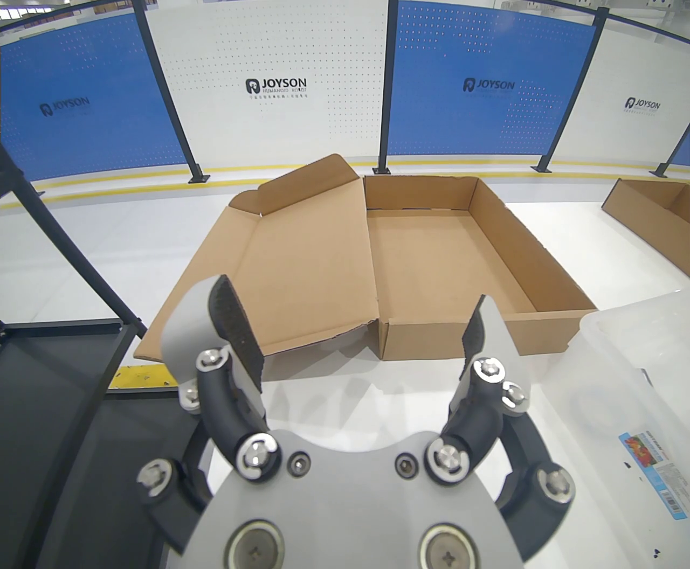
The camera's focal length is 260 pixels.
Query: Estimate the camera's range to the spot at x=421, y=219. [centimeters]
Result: Depth: 46.6 cm.
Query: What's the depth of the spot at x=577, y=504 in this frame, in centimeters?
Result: That's 17.6 cm.
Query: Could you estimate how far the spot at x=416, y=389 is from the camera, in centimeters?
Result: Looks like 24.8 cm.
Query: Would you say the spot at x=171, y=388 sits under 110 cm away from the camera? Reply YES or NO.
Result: YES.
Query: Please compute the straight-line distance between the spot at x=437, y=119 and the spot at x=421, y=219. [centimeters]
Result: 187.8 cm or so.
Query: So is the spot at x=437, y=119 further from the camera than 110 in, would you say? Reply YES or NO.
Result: NO.
